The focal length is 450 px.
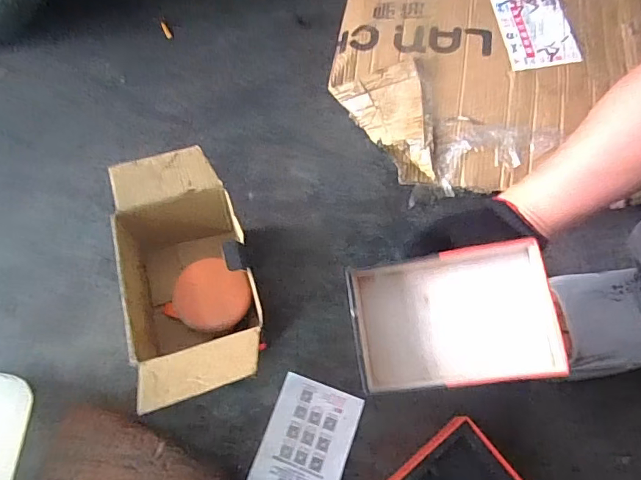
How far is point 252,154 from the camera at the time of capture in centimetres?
72.3

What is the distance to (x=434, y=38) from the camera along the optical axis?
0.715 m

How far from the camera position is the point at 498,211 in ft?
1.565

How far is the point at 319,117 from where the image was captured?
75.4cm

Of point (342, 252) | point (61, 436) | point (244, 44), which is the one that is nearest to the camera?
point (61, 436)

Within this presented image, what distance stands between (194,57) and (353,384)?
2.097 ft

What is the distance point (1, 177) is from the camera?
721 mm

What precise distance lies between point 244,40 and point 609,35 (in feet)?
1.990

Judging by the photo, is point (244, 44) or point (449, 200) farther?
point (244, 44)

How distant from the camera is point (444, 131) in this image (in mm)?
669

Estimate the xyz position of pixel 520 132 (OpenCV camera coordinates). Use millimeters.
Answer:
(294, -158, 656)

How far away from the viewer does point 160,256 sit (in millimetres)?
633

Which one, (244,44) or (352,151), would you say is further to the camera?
(244,44)

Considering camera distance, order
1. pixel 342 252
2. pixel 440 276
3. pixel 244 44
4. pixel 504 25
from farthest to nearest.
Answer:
pixel 244 44 > pixel 504 25 > pixel 342 252 > pixel 440 276

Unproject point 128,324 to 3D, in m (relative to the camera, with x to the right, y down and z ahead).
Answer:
(-0.208, 0.092, 0.488)

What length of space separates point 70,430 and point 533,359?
0.518 metres

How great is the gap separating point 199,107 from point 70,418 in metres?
0.511

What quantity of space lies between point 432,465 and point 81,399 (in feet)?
1.477

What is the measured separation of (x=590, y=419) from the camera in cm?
55.6

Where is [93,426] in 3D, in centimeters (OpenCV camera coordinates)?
(-26.5, 21.8, 52.5)

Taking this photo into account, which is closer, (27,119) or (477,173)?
(477,173)

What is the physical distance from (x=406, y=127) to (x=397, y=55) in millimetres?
128

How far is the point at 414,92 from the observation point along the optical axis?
2.226ft
